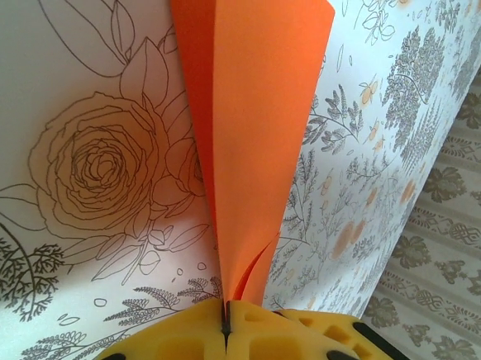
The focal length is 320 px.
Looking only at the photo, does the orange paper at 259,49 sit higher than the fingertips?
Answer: Yes.
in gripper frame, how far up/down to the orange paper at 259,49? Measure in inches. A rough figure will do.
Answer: Move the gripper 3 inches up.
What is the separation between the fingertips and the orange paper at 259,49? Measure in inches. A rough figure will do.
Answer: About 3 inches straight-line.
